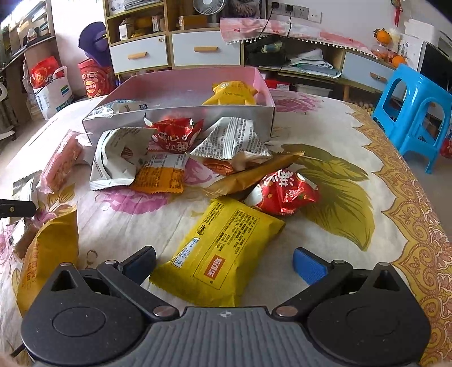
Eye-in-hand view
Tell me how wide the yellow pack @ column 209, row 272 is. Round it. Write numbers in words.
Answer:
Five centimetres
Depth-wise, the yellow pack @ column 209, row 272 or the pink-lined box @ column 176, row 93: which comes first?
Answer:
The yellow pack
